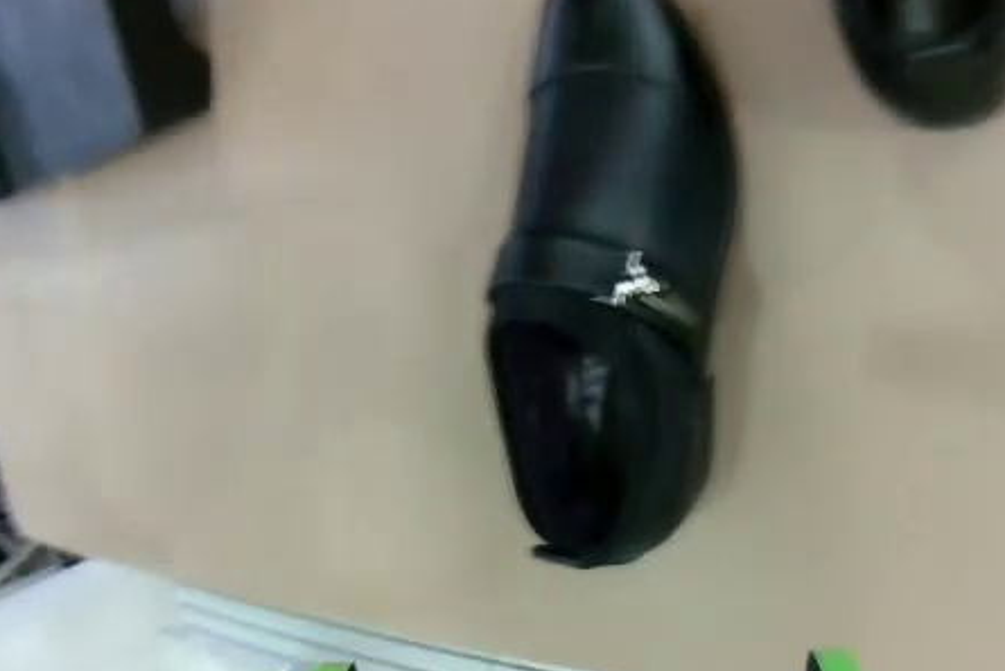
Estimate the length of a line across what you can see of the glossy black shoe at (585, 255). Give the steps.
True size ≈ 9.3 cm
Edges: (502, 246), (722, 270)
Apparent size = sqrt((722 - 502)^2 + (270 - 246)^2) = 221 px
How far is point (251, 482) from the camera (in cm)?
57.0
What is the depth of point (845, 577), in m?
0.38
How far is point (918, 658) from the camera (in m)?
0.37
